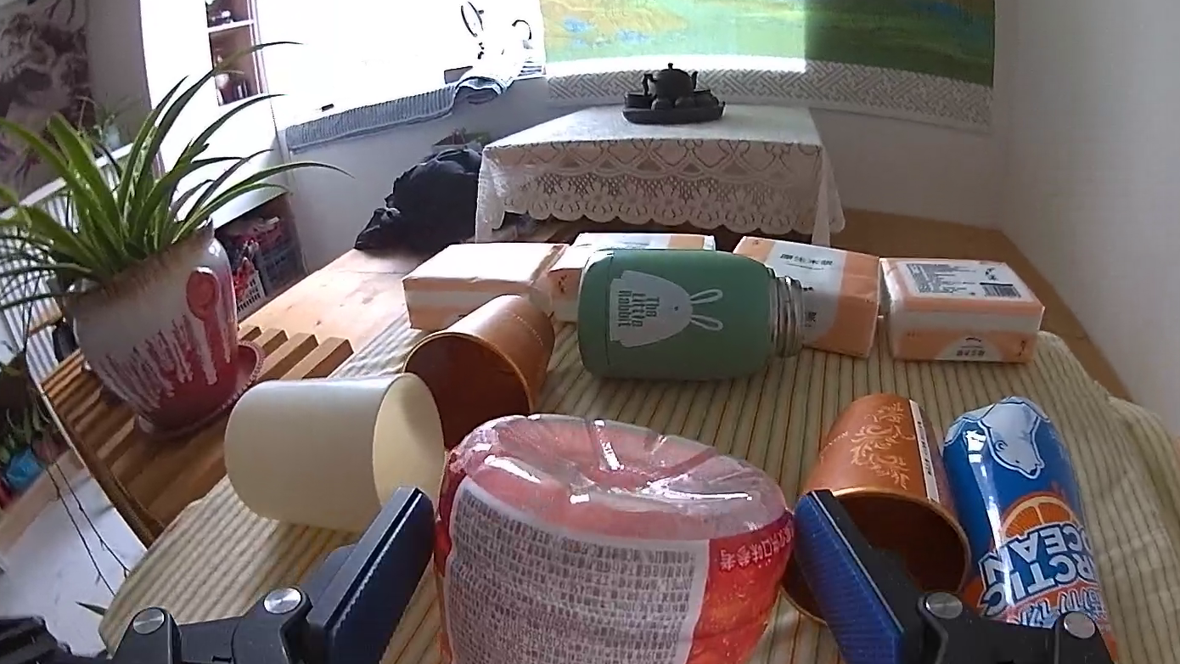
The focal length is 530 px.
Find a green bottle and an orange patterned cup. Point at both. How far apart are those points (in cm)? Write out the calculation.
Green bottle: at (677, 316), depth: about 27.6 cm
Orange patterned cup: at (881, 469), depth: about 15.8 cm
Gap across the image: about 8.2 cm
Depth gap = 27.6 - 15.8 = 11.8 cm
Distance = sqrt(gap across the image^2 + depth gap^2) = sqrt(8.2^2 + 11.8^2) = 14.4 cm
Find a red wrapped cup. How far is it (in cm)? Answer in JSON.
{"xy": [601, 630], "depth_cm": 8.4}
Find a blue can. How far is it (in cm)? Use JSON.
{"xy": [1025, 528], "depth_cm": 13.1}
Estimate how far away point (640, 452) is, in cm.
11.7
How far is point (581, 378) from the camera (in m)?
0.331
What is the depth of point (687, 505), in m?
0.095
